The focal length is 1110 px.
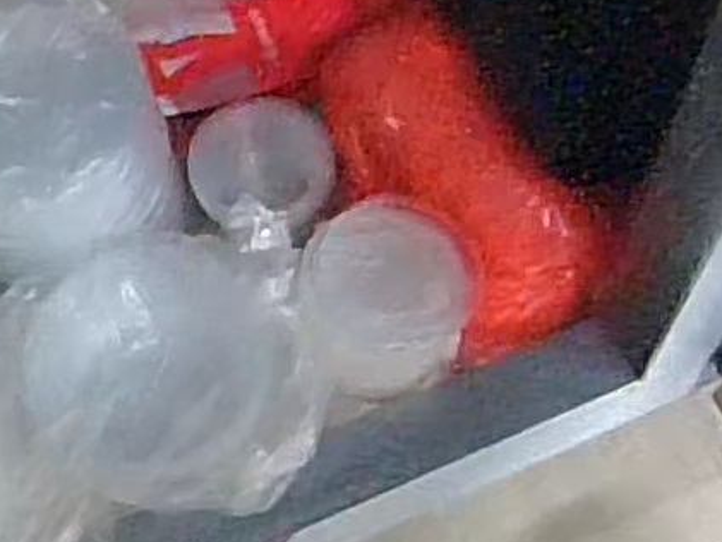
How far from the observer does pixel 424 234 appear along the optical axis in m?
0.698

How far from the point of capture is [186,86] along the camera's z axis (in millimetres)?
874

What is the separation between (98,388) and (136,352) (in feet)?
0.102

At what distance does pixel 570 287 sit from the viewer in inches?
28.15

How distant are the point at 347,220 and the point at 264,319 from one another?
7.9cm

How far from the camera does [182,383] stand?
662 millimetres

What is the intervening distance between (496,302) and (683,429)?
0.337 m

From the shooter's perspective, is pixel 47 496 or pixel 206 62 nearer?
pixel 47 496

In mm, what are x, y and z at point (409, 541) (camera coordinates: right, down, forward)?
(39, 221, 900)

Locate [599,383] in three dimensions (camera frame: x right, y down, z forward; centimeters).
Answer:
(15.7, 7.4, 72.9)

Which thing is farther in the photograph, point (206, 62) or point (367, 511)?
point (206, 62)

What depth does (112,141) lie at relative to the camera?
68.8 centimetres

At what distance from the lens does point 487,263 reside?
28.06 inches

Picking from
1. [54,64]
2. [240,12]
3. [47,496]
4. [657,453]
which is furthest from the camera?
[657,453]

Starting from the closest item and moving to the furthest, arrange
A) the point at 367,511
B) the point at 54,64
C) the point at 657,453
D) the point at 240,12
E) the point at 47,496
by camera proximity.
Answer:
1. the point at 47,496
2. the point at 54,64
3. the point at 367,511
4. the point at 240,12
5. the point at 657,453

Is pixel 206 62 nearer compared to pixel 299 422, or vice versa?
pixel 299 422

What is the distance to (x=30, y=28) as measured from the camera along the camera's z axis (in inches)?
25.42

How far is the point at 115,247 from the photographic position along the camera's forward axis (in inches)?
26.87

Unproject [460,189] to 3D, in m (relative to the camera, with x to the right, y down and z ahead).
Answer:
(0.066, -0.054, 0.737)

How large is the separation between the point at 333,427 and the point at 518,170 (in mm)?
205

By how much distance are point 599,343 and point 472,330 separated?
0.272 feet

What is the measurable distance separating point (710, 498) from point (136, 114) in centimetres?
59.6

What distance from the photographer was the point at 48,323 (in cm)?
67.0
